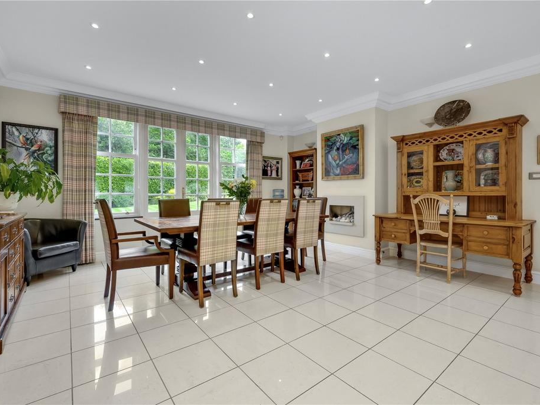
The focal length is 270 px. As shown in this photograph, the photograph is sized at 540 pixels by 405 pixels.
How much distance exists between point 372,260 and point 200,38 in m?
3.87

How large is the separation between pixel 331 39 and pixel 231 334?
2987mm

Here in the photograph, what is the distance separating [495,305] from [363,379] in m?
1.91

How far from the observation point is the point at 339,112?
501cm

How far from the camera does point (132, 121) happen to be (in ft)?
15.3

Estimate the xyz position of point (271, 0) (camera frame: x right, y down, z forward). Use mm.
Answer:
(15, -1693, 2275)

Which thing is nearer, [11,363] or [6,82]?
[11,363]

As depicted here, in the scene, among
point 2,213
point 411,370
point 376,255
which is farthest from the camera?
point 376,255

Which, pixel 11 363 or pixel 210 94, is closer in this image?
pixel 11 363

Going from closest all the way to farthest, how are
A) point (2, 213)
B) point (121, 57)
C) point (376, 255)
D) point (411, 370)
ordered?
1. point (411, 370)
2. point (2, 213)
3. point (121, 57)
4. point (376, 255)

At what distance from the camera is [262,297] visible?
282 cm

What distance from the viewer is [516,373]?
62.8 inches

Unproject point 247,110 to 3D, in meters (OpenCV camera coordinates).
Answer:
(-0.43, -1.80, 5.30)

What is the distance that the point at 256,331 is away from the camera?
2104 millimetres

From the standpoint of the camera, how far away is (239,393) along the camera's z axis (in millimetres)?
1453

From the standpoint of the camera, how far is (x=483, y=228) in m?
3.06

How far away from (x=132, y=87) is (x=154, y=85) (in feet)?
1.22

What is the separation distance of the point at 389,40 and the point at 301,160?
3.91 metres

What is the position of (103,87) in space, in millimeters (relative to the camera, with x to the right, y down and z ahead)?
(-2537, -1758, 4171)

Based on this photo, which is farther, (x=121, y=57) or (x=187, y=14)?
(x=121, y=57)

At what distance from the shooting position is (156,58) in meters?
3.27

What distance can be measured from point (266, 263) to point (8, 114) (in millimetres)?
4149

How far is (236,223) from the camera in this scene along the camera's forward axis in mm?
2830
